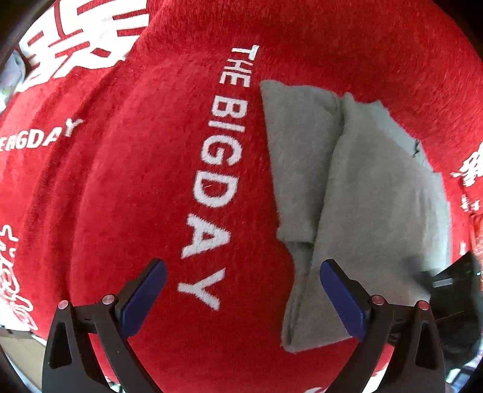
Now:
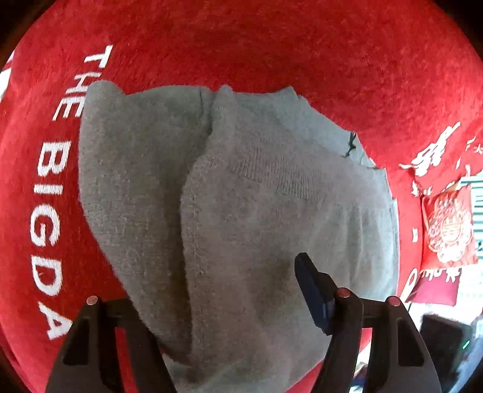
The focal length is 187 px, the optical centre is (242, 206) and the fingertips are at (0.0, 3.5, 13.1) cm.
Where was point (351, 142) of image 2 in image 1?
[416, 147]
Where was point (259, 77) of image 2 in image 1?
[360, 90]
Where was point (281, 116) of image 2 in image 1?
[376, 120]
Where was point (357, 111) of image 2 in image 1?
[419, 122]
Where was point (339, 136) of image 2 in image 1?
[408, 141]
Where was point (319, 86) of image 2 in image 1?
[395, 101]
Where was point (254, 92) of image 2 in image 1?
[358, 101]
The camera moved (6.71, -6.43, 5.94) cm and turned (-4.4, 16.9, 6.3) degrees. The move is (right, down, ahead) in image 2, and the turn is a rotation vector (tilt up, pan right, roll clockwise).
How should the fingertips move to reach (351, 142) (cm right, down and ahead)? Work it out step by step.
Same point in image 1: (416, 147)
Lens distortion: too large to triangulate
Depth ≈ 21.7 cm
Right of the camera ≈ 15.1 cm
Down from the camera ≈ -8.9 cm
Offset = (right, down, depth) - fingertips = (15.1, -8.9, 21.7) - (0.0, 3.5, 13.1) = (15.1, -12.4, 8.6) cm
Would the fingertips close on that exact spot? no
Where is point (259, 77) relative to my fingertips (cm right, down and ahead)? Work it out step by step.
Same point in image 1: (360, 90)
Lens distortion: too large to triangulate
Depth ≈ 14.0 cm
Right of the camera ≈ 1.5 cm
Down from the camera ≈ -11.7 cm
Offset = (right, down, depth) - fingertips = (1.5, -11.7, 14.0) - (0.0, 3.5, 13.1) = (1.5, -15.2, 0.9) cm
Would the fingertips close on that exact spot? no
